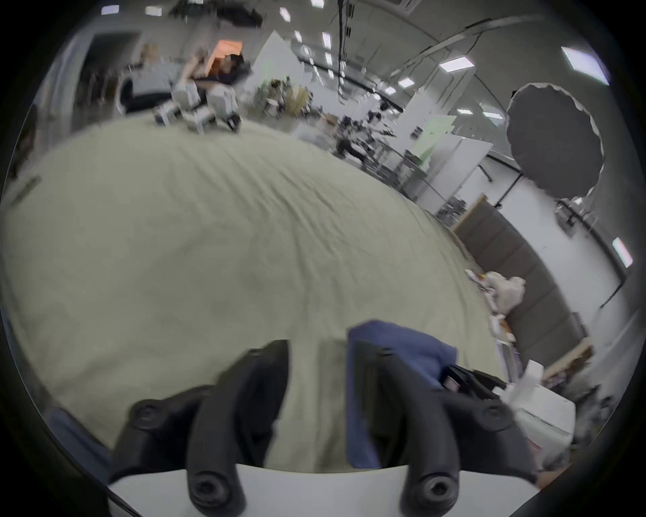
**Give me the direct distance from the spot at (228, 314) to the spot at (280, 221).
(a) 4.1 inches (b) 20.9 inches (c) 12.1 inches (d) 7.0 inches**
(d)

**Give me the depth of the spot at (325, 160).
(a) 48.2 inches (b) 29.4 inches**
(b)

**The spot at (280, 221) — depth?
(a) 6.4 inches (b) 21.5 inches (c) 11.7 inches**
(c)

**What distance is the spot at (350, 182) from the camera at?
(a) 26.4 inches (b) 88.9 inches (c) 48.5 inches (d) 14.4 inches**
(a)

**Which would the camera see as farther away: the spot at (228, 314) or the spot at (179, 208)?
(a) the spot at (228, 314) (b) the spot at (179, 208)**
(b)

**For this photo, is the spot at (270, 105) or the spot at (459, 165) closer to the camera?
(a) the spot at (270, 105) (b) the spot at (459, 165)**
(b)

